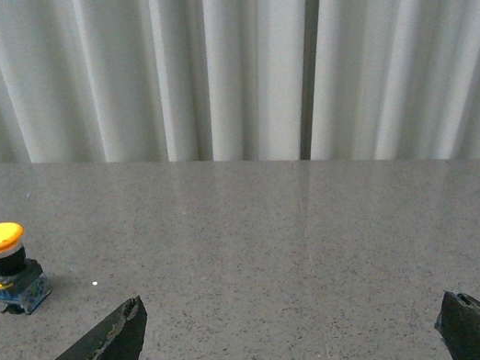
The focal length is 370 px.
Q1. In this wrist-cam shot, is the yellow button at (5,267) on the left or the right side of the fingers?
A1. left

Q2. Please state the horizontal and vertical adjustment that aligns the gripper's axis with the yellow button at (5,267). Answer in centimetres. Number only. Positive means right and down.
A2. (-21.6, 11.5)

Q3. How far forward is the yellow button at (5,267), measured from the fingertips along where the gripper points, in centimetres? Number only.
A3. 17.0

